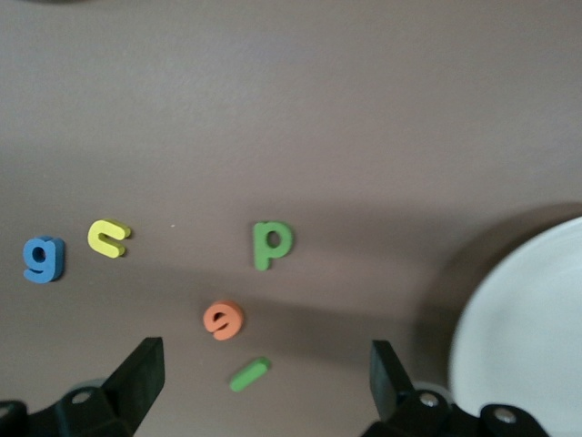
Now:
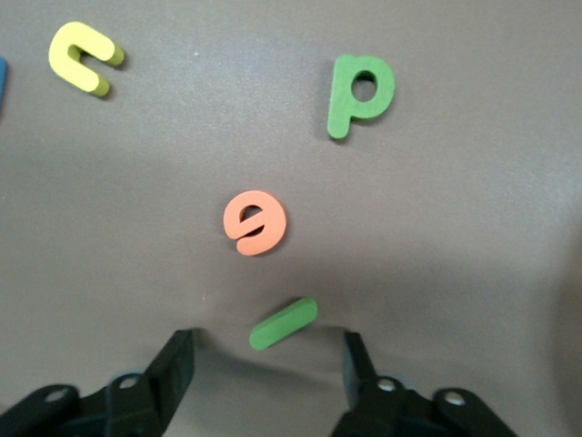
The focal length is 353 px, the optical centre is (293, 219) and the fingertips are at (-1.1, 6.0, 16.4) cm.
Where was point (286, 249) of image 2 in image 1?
[245, 332]
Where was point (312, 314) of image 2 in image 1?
[266, 367]
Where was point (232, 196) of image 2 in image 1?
[207, 305]
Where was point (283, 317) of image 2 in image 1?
[249, 370]
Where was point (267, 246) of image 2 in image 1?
[231, 335]
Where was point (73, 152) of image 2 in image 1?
[108, 288]
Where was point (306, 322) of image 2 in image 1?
[264, 372]
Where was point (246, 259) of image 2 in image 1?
[220, 342]
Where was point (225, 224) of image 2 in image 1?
[205, 324]
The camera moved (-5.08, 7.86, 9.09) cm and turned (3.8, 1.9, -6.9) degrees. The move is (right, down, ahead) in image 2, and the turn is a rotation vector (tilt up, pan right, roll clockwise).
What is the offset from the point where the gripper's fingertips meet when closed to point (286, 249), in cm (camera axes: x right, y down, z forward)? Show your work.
Match in image 1: (245, 332)
Lens distortion: small
With the camera's turn undone = (245, 332) rotated by (-3.8, -1.9, 6.9) degrees = (217, 352)
Disparity in y = 352 - 249 = 103 px
Pixels from centre = 352 - 219 = 133 px
Depth = (focal length · move down - pixels from centre · move ahead) / disparity = (353 · 7.86 - 133 · 9.09) / 103 = (2774.58 - 1208.97) / 103 = 1565.61 / 103 = 15.2 cm
Right of the camera = (x - centre x) · depth / focal length = (286 - 293) · 15.2 / 353 = -0.3 cm
Down from the camera = (y - centre y) · depth / focal length = (249 - 219) · 15.2 / 353 = 1.3 cm
Offset = (right, down, depth) - fingertips = (-0.3, 1.3, 15.2) - (-1.1, 6.0, 16.4) = (0.8, -4.7, -1.2) cm
If I closed now, would that point be between the fingertips? no
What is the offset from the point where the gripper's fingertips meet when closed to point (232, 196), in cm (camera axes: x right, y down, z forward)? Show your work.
Match in image 1: (207, 305)
Lens distortion: small
With the camera's turn undone = (207, 305) rotated by (-3.8, -1.9, 6.9) degrees = (181, 319)
Disparity in y = 319 - 196 = 123 px
Pixels from centre = 319 - 219 = 100 px
Depth = (focal length · move down - pixels from centre · move ahead) / disparity = (353 · 7.86 - 100 · 9.09) / 123 = (2774.58 - 909) / 123 = 1865.58 / 123 = 15.2 cm
Right of the camera = (x - centre x) · depth / focal length = (232 - 293) · 15.2 / 353 = -2.6 cm
Down from the camera = (y - centre y) · depth / focal length = (196 - 219) · 15.2 / 353 = -1.0 cm
Offset = (right, down, depth) - fingertips = (-2.6, -1.0, 15.2) - (-1.1, 6.0, 16.4) = (-1.5, -7.0, -1.2) cm
If I closed now, would that point be between the fingertips? no
